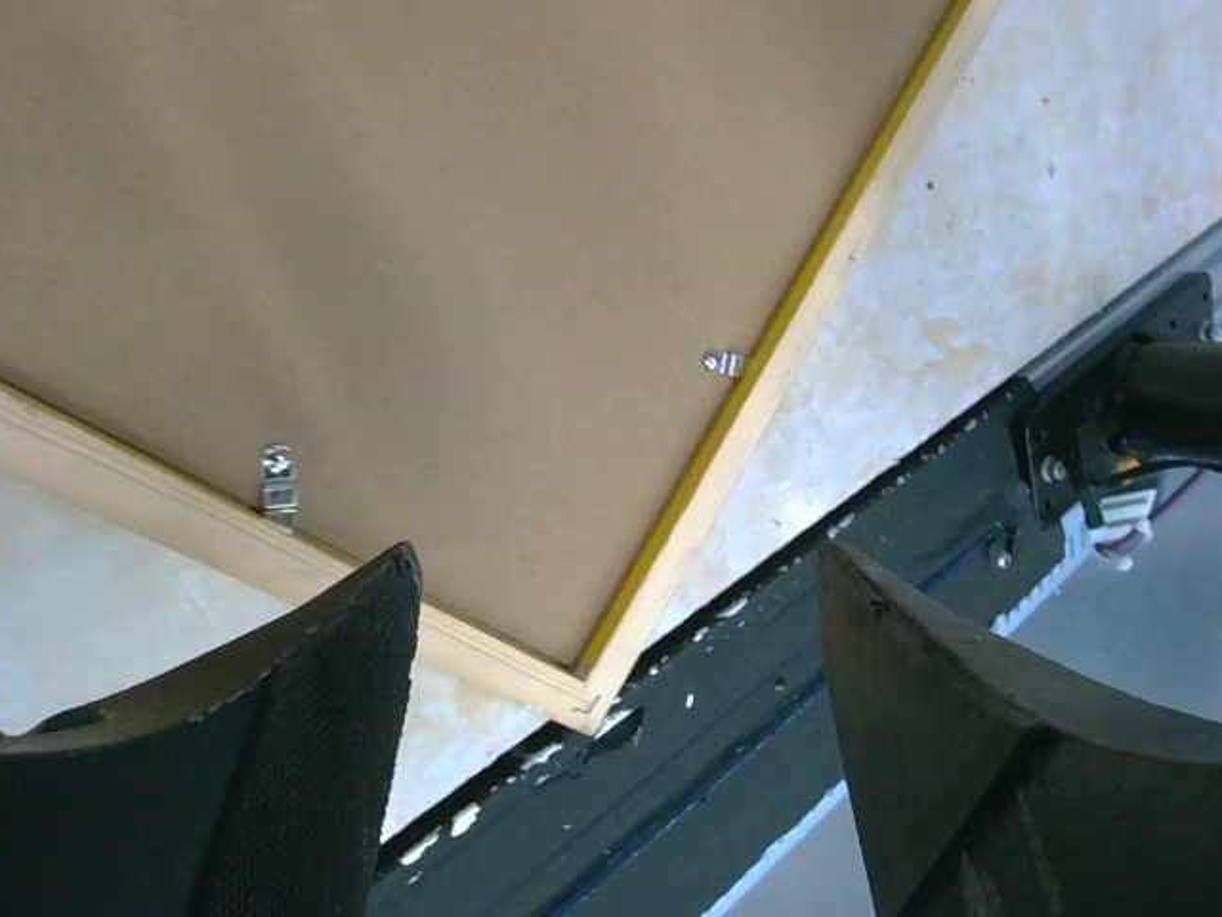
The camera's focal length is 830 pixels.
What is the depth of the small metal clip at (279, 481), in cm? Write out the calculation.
True size ~ 2.1 cm
Edge pixels: (279, 446), (279, 522)
Apparent size = 522 - 446 = 76 px
Depth = focal length * true size / apparent size = 830 * 2.1 / 76 = 22.9 cm
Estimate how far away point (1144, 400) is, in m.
0.424
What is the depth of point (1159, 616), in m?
0.545
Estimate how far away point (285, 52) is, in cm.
20.0
